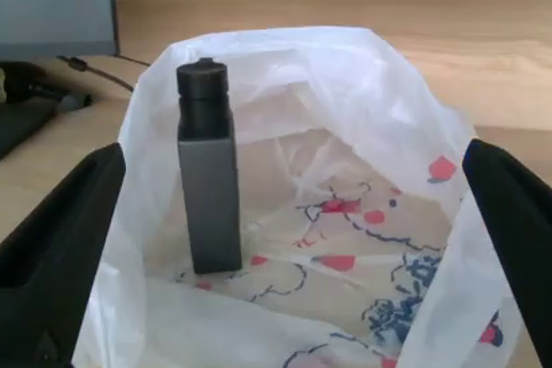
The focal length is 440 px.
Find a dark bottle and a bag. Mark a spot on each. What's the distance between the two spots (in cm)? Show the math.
Dark bottle: pixel (205, 129), depth: about 27.0 cm
Bag: pixel (366, 307), depth: about 27.4 cm
Offset across the image: about 14.7 cm
Depth offset = 27.4 - 27.0 = 0.4 cm
Distance = sqrt(offset across the image^2 + depth offset^2) = sqrt(14.7^2 + 0.4^2) = 14.7 cm
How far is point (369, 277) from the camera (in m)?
0.297
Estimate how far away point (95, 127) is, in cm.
57.5
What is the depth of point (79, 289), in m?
0.092
